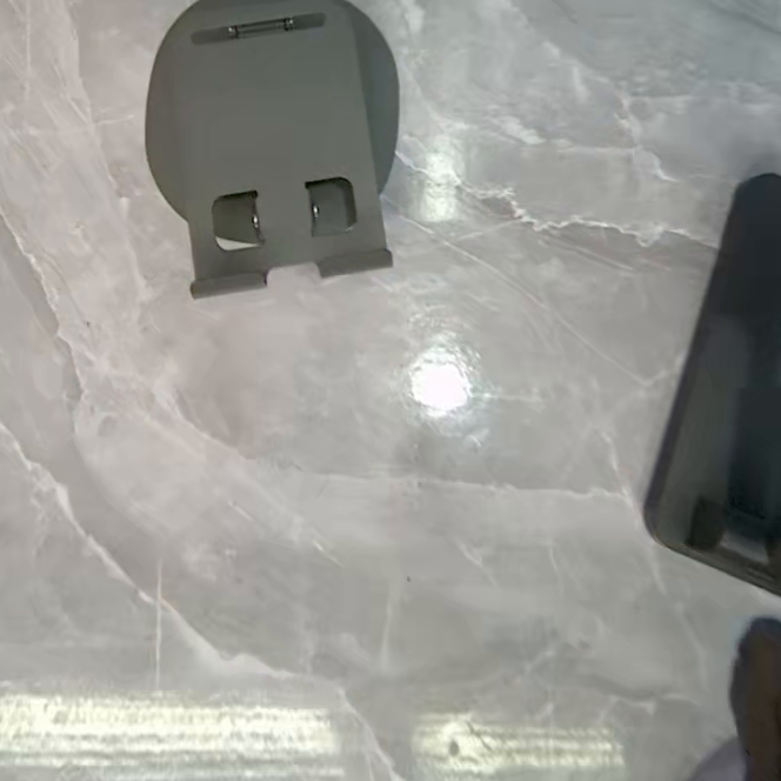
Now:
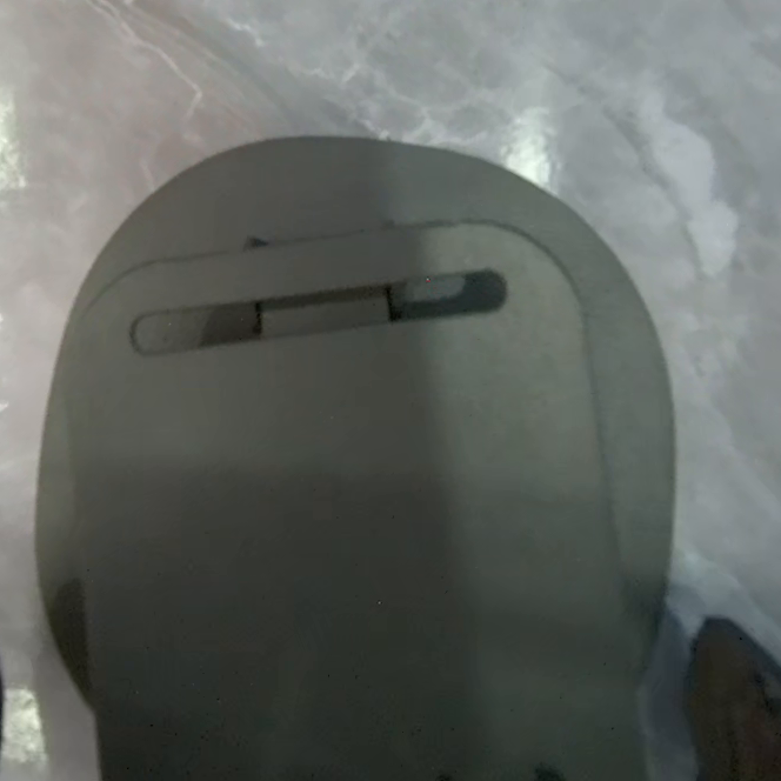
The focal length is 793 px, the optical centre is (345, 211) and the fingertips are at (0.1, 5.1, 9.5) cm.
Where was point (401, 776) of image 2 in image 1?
[292, 181]
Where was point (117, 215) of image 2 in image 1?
[173, 16]
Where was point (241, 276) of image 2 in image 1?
[231, 18]
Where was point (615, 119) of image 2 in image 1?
out of view
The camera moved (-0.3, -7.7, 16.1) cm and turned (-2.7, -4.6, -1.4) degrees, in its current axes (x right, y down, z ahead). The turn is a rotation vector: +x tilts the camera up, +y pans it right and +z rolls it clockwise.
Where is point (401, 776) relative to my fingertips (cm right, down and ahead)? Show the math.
Same point in image 1: (292, 181)
Lens distortion: small
With the camera's turn undone = (292, 181) rotated by (2.7, 4.6, 1.4) degrees = (357, 143)
Parallax in y = 143 - 776 = -633 px
Pixels from centre = 143 - 211 = -68 px
Depth = (focal length * move down - pixels from centre * move ahead) / parallax = (793 * (-7.7) - (-68) * 16.1) / (-633) = (-6106.1 - (-1094.8)) / (-633) = -5011.3 / (-633) = 7.9 cm
Right of the camera ≈ 0.6 cm
Down from the camera ≈ 5.3 cm
Offset = (right, down, depth) - fingertips = (0.6, 5.3, 7.9) - (0.1, 5.1, 9.5) = (0.5, 0.2, -1.6) cm
Would the fingertips close on that exact spot? yes
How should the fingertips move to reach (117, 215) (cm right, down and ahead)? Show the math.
Same point in image 1: (173, 16)
Lens distortion: small, but non-square pixels can throw off triangulation
Depth by eye ≈ 11.4 cm
Right of the camera = (x - centre x) * depth / focal length = (117 - 345) * 11.4 / 793 = -3.3 cm
Down from the camera = (y - centre y) * depth / focal length = (215 - 211) * 11.4 / 793 = 0.1 cm
Offset = (right, down, depth) - fingertips = (-3.3, 0.1, 11.4) - (0.1, 5.1, 9.5) = (-3.4, -5.0, 1.9) cm
Would the fingertips close on that exact spot? no
